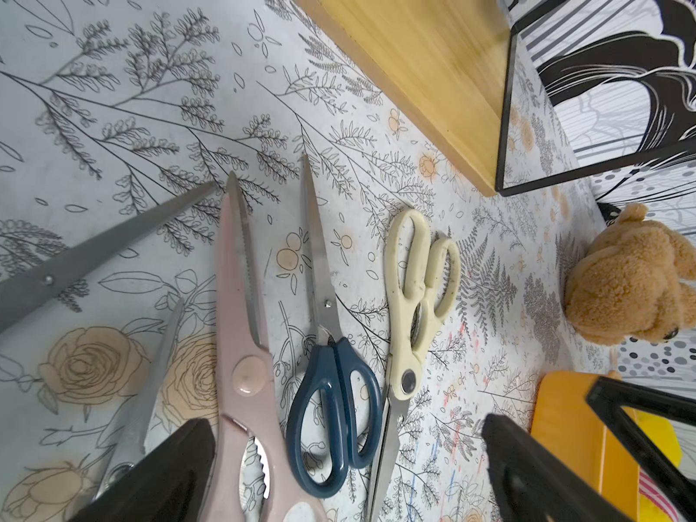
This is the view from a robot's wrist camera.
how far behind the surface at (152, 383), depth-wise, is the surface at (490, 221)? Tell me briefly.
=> Estimated 7.5 inches.
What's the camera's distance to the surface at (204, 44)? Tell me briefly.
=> Looks like 5.4 inches.
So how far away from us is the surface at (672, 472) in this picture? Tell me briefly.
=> Roughly 5.8 inches.
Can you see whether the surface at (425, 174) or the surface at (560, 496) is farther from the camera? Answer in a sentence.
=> The surface at (425, 174) is further away.
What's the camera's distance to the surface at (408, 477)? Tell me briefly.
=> Around 8.1 inches.
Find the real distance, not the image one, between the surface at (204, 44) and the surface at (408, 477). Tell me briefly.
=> roughly 10.6 inches
